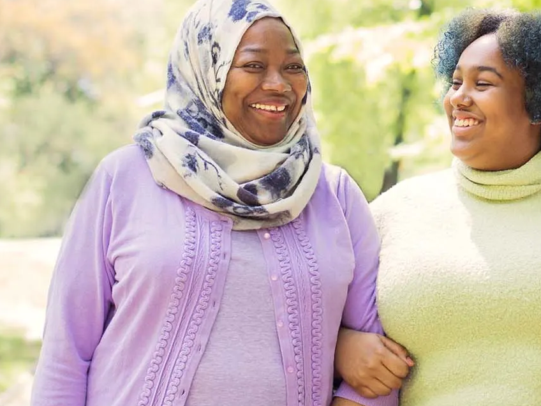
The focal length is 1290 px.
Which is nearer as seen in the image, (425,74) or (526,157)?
(526,157)

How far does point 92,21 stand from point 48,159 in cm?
444

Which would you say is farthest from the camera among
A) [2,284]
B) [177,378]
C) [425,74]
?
[425,74]

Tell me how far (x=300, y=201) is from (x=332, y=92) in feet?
66.7

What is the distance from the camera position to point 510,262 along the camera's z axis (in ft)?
10.1

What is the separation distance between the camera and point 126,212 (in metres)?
3.09

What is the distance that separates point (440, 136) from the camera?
12533mm

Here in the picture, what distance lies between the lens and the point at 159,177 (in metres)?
3.08

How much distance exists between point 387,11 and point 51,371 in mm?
20231

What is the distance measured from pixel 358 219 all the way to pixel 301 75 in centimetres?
40

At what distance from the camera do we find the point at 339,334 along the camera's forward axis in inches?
127

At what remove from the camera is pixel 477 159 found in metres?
3.24

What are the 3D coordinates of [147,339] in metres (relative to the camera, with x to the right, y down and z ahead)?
(-0.28, 0.31, 3.01)

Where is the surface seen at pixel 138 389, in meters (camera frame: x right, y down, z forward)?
(-0.29, 0.42, 2.98)

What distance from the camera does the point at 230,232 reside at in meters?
3.09

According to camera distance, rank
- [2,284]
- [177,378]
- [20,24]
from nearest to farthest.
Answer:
[177,378]
[2,284]
[20,24]

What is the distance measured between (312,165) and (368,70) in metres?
9.84

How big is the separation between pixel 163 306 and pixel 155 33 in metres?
39.2

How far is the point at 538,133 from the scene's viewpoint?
3.30 metres

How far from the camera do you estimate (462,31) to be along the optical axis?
11.1 feet

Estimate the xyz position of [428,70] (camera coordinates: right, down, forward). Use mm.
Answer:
(2584, -2177, 21116)

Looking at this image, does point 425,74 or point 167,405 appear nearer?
point 167,405

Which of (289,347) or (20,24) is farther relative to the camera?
(20,24)
